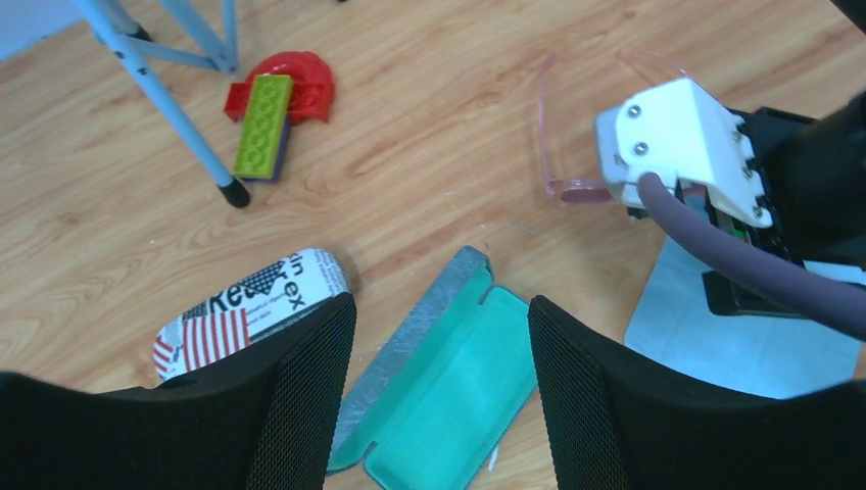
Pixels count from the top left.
Relative to my fingers, the light blue cloth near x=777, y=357 is on my right.
